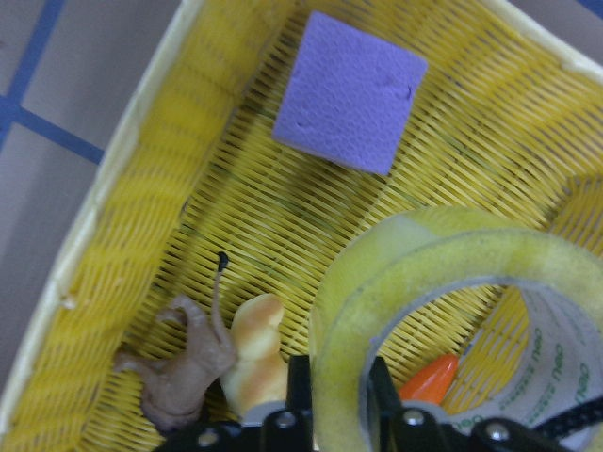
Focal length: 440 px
* **farther from lens, the point at column 11, row 234 or the point at column 567, row 81:** The point at column 11, row 234
* **farther from lens, the point at column 209, row 118 or the point at column 393, row 125:** The point at column 209, row 118
* **farther from lens, the point at column 555, row 81 or the point at column 432, row 194:** The point at column 432, row 194
* **the point at column 555, row 81 → the point at column 393, row 125 length:** 10 cm
* **measured depth of the point at column 21, row 85:** 26 cm
* **spatial distance the point at column 209, row 118 to the point at column 432, row 194:** 15 cm
